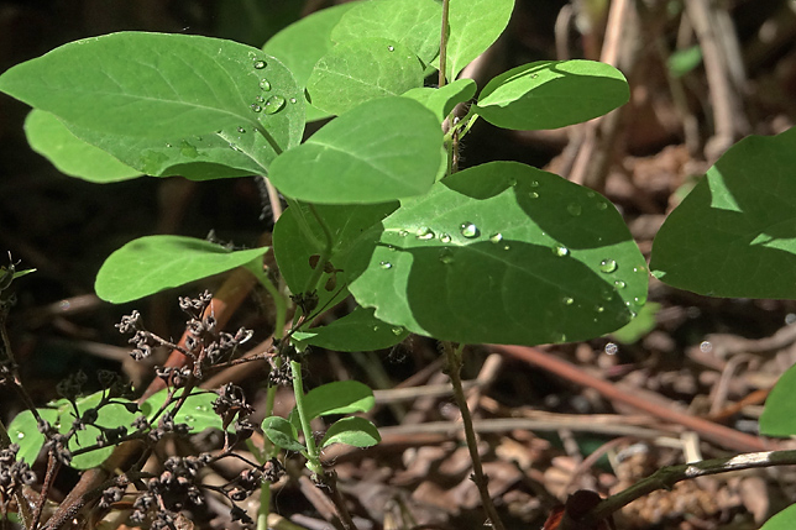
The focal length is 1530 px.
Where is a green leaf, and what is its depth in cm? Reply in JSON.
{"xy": [167, 100], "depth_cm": 21.4}
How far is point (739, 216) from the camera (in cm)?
22.7
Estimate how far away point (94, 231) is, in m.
0.355
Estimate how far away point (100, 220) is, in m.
0.357
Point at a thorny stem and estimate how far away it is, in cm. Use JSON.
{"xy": [478, 468], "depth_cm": 24.2}
